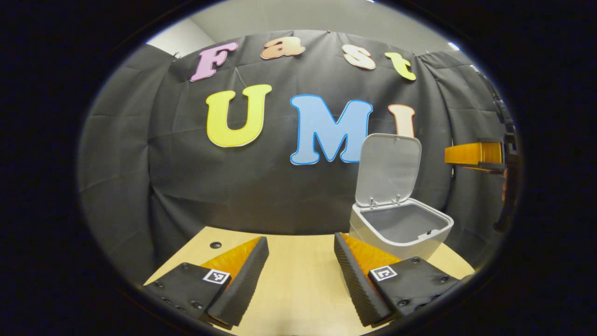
- For this image, determine the depth of the spot at [324, 229]. Answer in cm.
= 69.7
- From where the camera sits, does the bench at [298, 280] lie nearer than the spot at [239, 195]? Write 1 for yes and 0 for no.
= 1
- How distant is the spot at [402, 89] from the bench at [298, 280], in cm?
= 122.5
